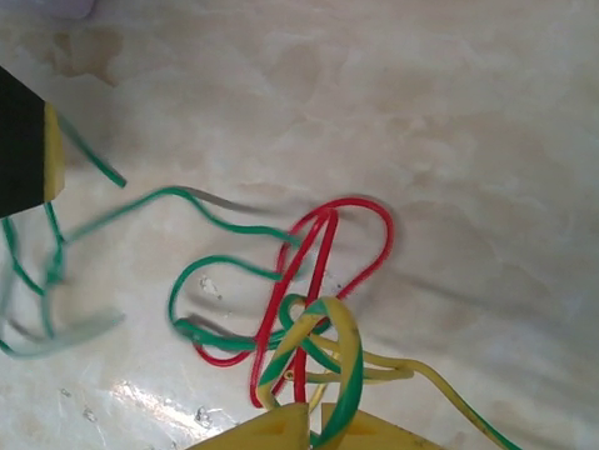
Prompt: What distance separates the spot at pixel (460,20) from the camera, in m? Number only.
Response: 0.192

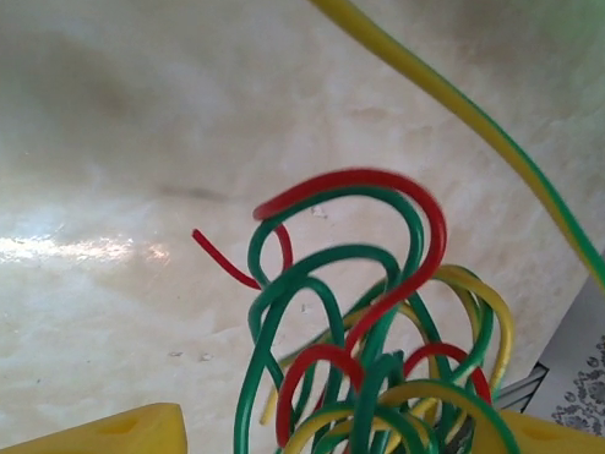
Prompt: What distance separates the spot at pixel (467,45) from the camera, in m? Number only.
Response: 0.225

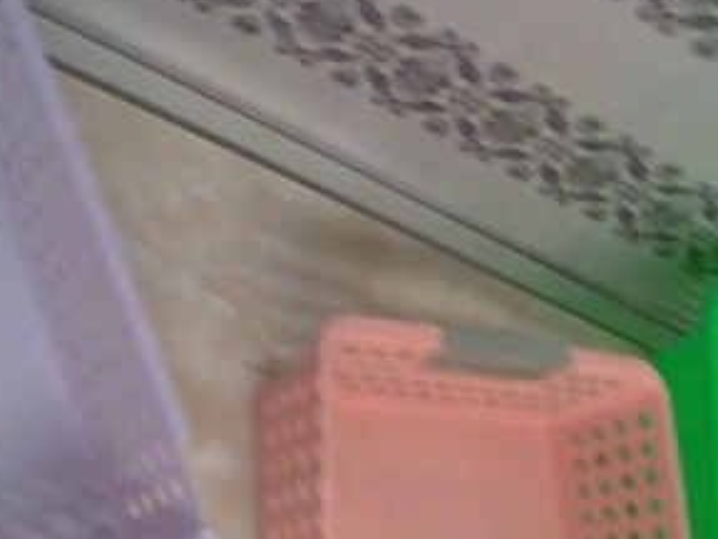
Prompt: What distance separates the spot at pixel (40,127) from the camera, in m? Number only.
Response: 0.392

